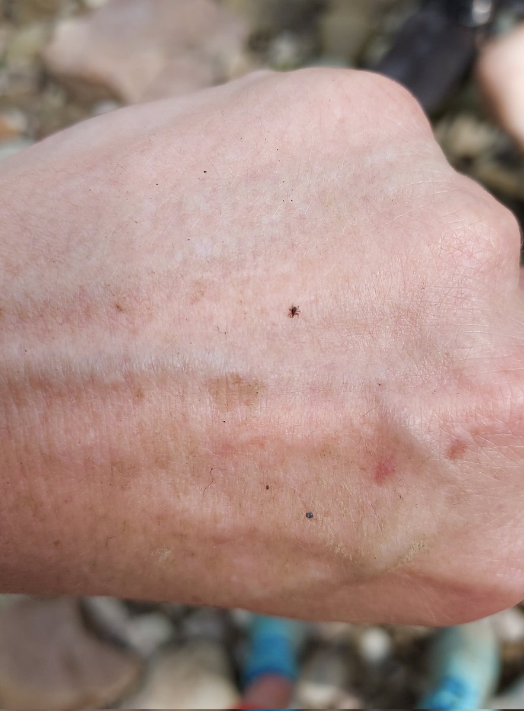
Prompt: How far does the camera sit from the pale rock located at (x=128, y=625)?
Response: 502 mm

